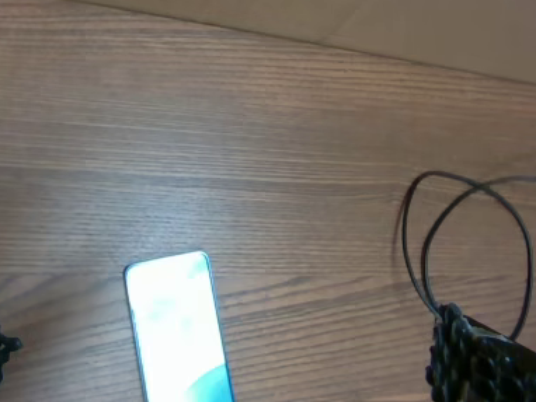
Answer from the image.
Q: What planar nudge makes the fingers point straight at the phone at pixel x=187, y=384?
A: 29 mm left, then 261 mm down
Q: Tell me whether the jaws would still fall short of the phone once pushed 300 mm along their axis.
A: no
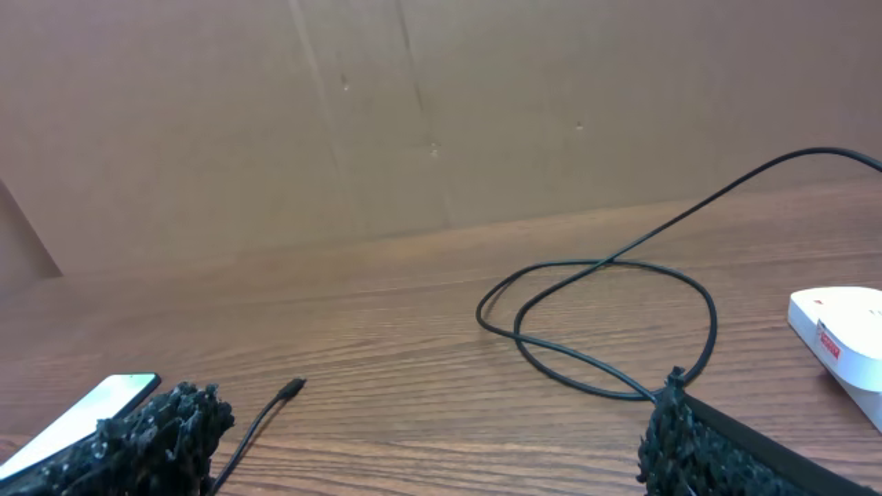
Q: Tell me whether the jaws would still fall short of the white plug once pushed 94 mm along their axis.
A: yes
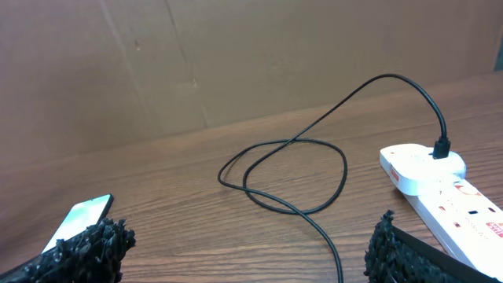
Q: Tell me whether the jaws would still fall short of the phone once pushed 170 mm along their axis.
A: yes
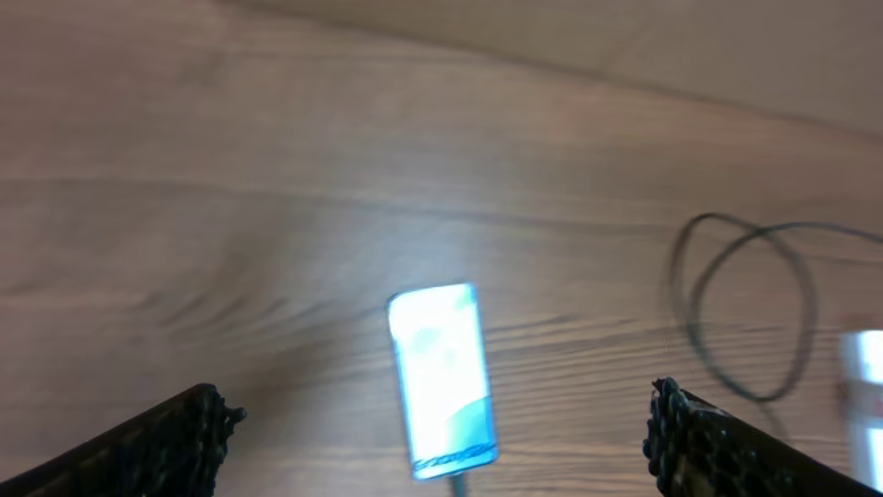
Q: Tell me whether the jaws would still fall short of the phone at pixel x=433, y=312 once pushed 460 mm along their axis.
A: no
